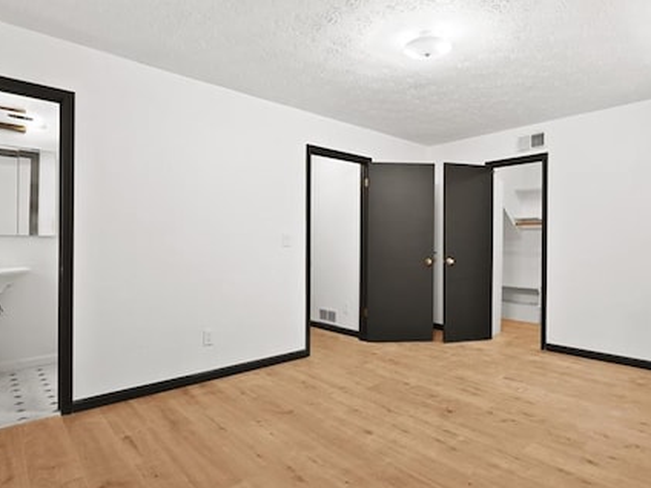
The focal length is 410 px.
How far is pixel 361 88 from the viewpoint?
3561 millimetres

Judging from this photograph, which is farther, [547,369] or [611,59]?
[547,369]

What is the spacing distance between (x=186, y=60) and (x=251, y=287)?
1911mm

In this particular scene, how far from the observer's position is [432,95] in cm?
365

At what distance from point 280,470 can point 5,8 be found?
2986 millimetres

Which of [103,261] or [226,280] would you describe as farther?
[226,280]

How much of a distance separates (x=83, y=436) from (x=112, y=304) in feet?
2.91

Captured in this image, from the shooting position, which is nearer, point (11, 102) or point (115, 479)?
point (115, 479)

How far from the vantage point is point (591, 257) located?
386cm

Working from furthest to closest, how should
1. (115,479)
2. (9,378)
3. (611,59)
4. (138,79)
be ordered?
(9,378) → (138,79) → (611,59) → (115,479)

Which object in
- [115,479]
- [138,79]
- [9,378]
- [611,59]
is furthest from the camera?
[9,378]

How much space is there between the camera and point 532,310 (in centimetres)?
581

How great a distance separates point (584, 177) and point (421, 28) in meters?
2.59

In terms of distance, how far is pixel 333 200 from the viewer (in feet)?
18.0

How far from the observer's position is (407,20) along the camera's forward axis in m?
2.40

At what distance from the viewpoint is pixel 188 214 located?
3.54 meters

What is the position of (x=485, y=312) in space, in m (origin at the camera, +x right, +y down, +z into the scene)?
(1.95, 0.83, 4.77)

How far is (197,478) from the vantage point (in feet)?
6.97

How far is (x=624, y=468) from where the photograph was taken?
75.3 inches

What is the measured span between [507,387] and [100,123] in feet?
11.8

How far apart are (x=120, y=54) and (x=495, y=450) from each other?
358 cm

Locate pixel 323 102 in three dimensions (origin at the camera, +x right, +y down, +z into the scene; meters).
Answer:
(0.01, -1.35, 3.97)

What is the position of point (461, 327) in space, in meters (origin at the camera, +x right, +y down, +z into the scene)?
(1.62, 0.99, 4.71)
